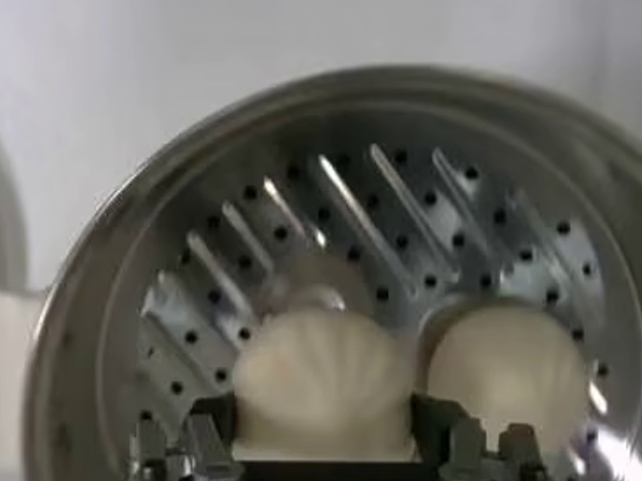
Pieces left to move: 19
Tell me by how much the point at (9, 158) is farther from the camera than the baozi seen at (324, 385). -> About 19.2 centimetres
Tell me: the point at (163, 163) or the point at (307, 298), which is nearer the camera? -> The point at (163, 163)
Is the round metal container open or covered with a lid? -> Open, no lid on
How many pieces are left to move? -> There are 19 pieces left to move.
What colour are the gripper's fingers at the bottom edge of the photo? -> Black
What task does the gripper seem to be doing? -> Handling buns in a steamer
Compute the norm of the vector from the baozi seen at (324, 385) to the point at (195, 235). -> About 10.7 centimetres
